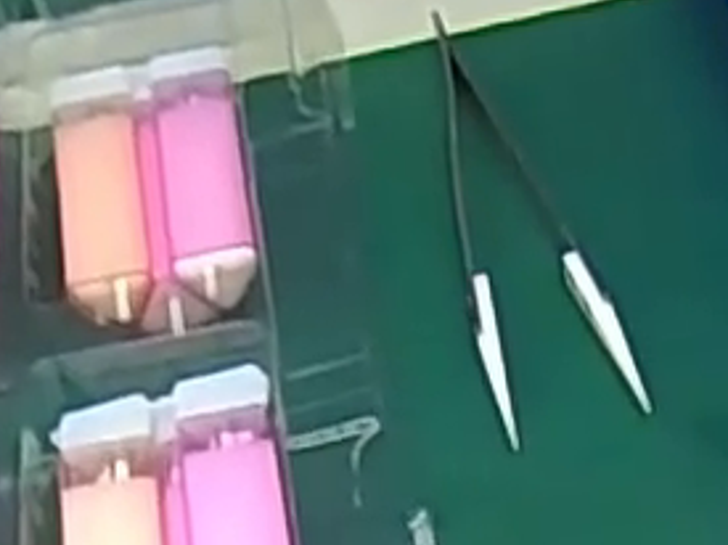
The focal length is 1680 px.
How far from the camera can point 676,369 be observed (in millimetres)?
322

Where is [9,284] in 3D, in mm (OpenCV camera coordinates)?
(-69, 3, 339)

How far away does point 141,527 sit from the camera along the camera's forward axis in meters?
0.30

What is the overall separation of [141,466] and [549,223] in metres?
0.10

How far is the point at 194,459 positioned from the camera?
30.4 centimetres

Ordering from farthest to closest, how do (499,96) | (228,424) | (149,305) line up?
(499,96) > (149,305) > (228,424)

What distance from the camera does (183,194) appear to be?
1.168ft

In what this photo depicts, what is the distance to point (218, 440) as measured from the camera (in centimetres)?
30.8

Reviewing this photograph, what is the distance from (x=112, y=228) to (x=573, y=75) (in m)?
0.11

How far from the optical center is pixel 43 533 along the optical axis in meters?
0.30

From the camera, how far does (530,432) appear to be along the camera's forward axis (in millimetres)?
314

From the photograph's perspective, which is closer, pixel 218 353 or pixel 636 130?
pixel 218 353

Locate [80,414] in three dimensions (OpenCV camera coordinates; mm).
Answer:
(-52, 26, 316)

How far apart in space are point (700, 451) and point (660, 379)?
0.059 feet

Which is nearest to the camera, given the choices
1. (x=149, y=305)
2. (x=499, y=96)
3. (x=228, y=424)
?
(x=228, y=424)

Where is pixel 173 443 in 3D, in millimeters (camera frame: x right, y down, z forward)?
(-35, 31, 309)

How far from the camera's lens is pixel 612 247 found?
1.127ft

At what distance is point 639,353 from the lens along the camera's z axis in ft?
1.07

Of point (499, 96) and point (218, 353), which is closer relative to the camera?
point (218, 353)

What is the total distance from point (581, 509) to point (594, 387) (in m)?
0.03

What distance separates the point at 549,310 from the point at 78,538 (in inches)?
4.01
